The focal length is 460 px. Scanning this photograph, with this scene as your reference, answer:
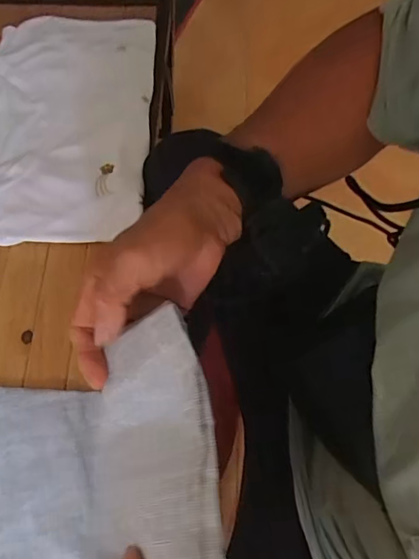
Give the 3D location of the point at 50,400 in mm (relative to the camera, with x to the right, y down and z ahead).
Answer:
(-180, 136, 473)

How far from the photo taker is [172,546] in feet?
0.780

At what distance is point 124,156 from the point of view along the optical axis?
60.3 cm

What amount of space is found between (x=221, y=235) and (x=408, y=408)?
0.170 meters

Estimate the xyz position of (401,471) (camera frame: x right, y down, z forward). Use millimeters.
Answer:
(122, 129, 307)

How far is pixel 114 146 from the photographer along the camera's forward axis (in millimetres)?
613

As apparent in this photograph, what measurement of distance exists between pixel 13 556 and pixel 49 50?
65.5 centimetres

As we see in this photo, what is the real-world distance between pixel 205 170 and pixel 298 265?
0.820ft

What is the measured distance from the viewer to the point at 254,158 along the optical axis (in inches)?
13.64

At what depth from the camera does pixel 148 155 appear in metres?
0.597

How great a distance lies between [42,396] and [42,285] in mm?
137

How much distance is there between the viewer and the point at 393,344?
341mm

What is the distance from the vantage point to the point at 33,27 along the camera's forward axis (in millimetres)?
701

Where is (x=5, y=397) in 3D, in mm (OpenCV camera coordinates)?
(-230, 133, 468)

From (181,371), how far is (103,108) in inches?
19.16

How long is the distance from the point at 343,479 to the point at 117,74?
1.930ft

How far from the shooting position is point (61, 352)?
49.7cm

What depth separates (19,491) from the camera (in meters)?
0.432
